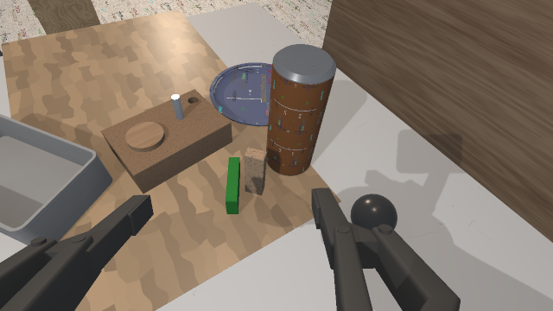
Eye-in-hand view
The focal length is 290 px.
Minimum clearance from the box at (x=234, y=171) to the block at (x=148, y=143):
3 cm
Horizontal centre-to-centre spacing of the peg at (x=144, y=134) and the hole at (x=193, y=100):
7 cm
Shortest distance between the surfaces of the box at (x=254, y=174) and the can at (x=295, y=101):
2 cm
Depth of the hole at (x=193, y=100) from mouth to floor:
1 cm
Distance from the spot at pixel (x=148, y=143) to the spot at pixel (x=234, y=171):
9 cm
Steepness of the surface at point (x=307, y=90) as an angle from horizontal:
90°
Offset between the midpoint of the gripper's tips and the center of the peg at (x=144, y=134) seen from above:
16 cm
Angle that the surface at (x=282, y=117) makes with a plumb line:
0°
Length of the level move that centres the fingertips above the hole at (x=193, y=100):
20 cm
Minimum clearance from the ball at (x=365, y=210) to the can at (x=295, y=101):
6 cm
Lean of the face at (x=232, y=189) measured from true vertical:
89°
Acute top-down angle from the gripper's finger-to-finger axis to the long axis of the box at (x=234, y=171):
89°
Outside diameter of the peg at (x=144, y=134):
4 cm
